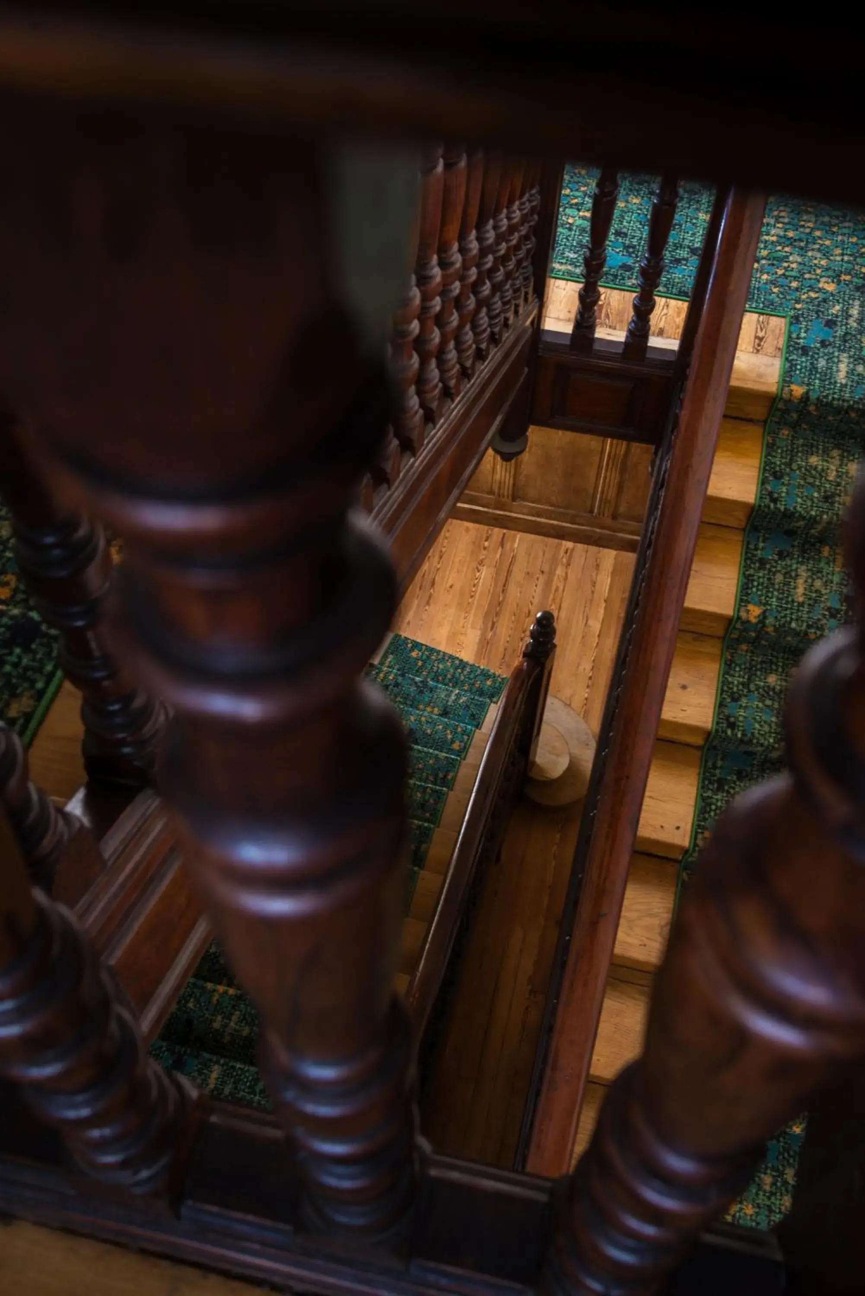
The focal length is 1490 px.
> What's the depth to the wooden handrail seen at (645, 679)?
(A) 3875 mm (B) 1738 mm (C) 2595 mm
A
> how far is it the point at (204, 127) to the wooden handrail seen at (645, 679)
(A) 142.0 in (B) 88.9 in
B
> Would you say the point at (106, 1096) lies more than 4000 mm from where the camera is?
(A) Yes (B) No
B
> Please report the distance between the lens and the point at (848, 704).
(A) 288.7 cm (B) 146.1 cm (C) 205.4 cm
C
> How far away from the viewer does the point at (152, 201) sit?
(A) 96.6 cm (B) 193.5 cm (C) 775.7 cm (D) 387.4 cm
B
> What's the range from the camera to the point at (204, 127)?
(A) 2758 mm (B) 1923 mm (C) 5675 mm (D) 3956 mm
B
